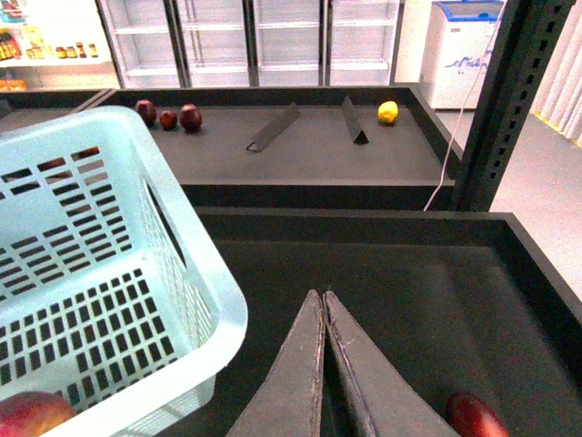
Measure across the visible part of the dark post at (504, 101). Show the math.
True size ≈ 8.3 cm
Edge pixels: (482, 92), (527, 110)
Size in the image = √((527 - 482)² + (110 - 92)²) = 48 px
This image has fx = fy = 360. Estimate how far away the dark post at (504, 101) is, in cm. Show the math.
Depth = focal length · true size / size in the image = 360 · 8.3 / 48 = 62.3 cm
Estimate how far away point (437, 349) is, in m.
0.557
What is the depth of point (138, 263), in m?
0.454
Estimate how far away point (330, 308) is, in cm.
8.8
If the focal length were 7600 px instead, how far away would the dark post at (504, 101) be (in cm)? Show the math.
Depth = focal length · true size / size in the image = 7600 · 8.3 / 48 = 1314.2 cm
